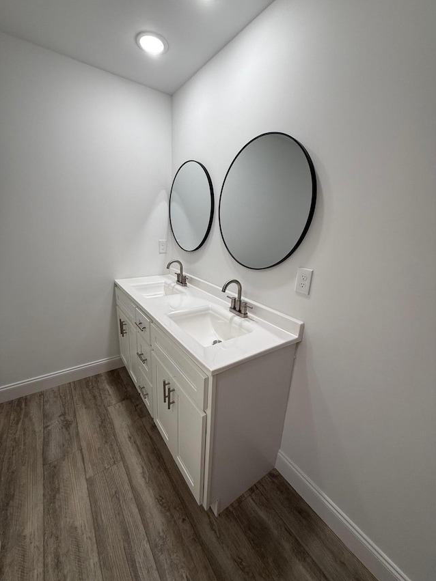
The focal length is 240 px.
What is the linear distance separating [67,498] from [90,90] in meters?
2.57

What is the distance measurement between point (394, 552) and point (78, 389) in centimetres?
217

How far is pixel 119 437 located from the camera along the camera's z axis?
5.18 ft

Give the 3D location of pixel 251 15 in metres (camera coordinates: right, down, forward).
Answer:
(0.17, -1.44, 1.25)

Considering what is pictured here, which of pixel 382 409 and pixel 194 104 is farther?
pixel 194 104

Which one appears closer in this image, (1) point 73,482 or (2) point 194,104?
(1) point 73,482

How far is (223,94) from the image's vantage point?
1.51 meters

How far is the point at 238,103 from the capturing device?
1413 millimetres

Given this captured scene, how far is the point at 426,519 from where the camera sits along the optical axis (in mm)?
856

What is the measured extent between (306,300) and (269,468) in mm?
1059

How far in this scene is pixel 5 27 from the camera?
1.38 metres

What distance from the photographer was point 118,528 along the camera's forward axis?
1.12 m

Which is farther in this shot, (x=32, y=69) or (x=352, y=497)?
(x=32, y=69)

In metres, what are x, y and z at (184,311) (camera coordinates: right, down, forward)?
(-0.20, 0.13, 1.44)

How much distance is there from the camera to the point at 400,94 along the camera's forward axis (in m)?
0.80

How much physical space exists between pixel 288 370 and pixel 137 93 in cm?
232

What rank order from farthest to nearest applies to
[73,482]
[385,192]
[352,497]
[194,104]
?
[194,104] → [73,482] → [352,497] → [385,192]

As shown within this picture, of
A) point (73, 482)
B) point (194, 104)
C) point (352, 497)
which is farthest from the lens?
point (194, 104)

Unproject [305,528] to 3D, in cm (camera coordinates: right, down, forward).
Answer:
(43, 118, 118)

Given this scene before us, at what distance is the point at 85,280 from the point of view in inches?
77.8

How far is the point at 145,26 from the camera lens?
133 centimetres

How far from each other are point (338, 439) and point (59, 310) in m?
2.09

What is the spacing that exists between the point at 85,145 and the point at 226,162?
1.09m
